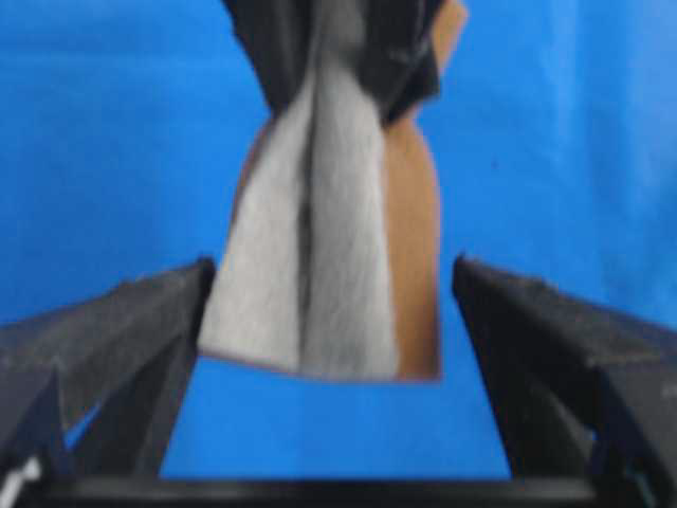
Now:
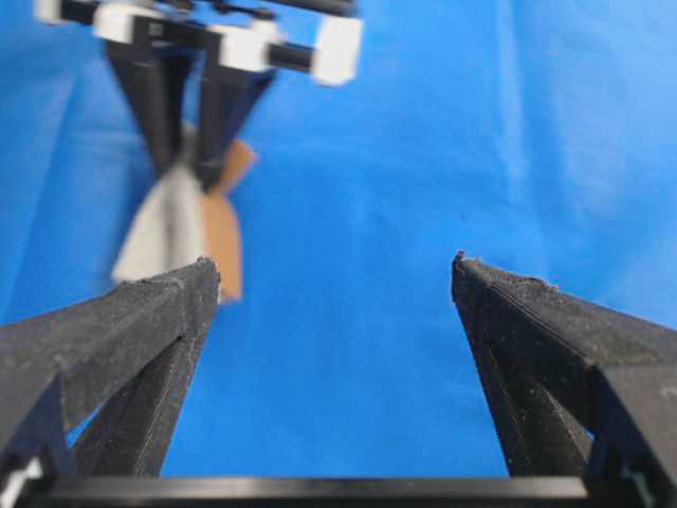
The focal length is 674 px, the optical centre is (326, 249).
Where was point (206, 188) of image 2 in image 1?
moved
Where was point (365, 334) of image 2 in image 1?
hidden
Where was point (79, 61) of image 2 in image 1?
out of view
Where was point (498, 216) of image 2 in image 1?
[542, 169]
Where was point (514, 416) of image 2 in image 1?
on the gripper
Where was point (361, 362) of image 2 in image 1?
hidden
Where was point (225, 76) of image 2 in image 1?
moved
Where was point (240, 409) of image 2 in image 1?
[230, 423]
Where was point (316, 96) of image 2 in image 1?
out of view
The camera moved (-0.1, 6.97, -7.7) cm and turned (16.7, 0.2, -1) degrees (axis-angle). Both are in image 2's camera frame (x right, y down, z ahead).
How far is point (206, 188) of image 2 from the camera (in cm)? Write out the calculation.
Match in image 1: it moved, so can't triangulate
Estimated depth: about 31.1 cm
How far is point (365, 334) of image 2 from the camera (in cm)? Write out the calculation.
Match in image 1: hidden, so can't triangulate
Estimated depth: about 33.3 cm
